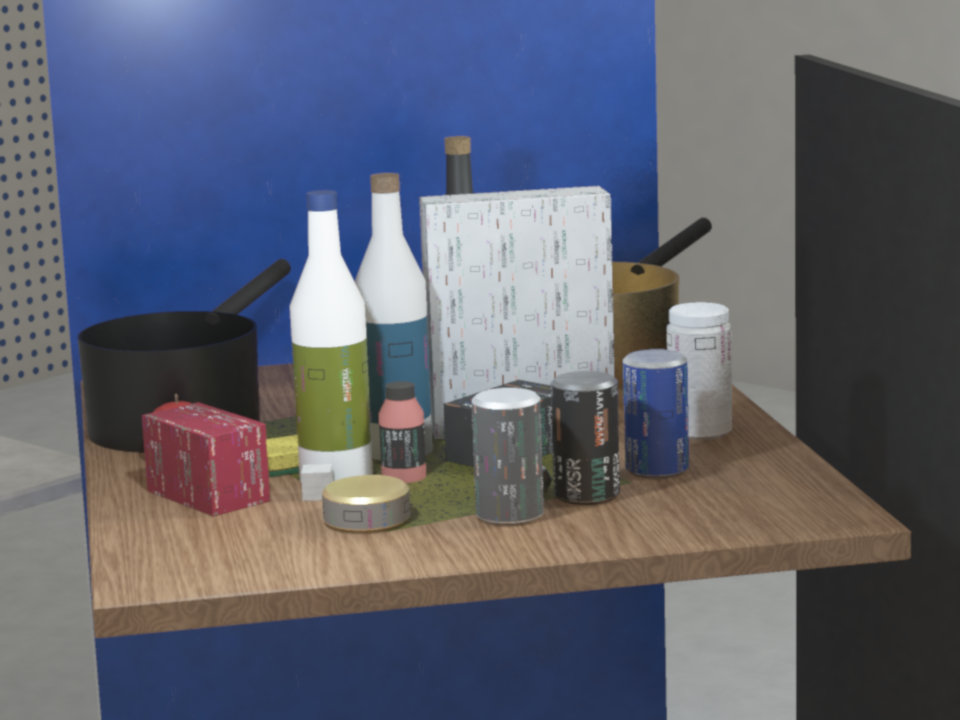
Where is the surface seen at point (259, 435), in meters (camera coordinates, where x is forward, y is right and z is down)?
(2.241, -0.220, 0.075)

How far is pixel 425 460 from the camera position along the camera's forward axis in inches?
91.59

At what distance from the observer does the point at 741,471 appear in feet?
7.569

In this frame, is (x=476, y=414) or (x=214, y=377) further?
(x=214, y=377)

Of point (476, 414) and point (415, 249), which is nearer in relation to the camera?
point (476, 414)

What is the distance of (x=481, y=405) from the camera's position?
213.8 cm

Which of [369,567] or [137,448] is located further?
[137,448]

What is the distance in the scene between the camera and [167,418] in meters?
2.276

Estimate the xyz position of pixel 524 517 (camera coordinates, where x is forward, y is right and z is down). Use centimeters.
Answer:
(215.7, 4.3, 15.2)

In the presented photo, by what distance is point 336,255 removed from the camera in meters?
2.267

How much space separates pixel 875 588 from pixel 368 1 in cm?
96.8

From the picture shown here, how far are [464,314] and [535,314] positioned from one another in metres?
0.078

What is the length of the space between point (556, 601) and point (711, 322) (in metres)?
0.795

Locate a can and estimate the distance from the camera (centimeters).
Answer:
(656, 413), 227.2 centimeters

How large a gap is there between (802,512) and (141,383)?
739mm

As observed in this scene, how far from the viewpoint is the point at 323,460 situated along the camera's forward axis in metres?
2.290

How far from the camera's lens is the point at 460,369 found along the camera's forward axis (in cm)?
244.8

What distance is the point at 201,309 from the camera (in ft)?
9.499
